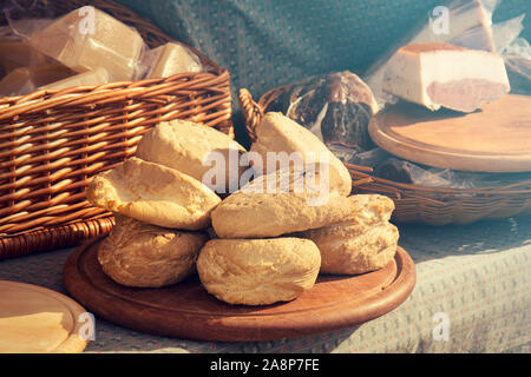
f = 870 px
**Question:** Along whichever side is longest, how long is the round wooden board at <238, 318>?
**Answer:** 28.5 centimeters

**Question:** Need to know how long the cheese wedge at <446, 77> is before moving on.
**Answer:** 14.5 centimeters

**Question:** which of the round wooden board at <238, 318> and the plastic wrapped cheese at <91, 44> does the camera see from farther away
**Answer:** the plastic wrapped cheese

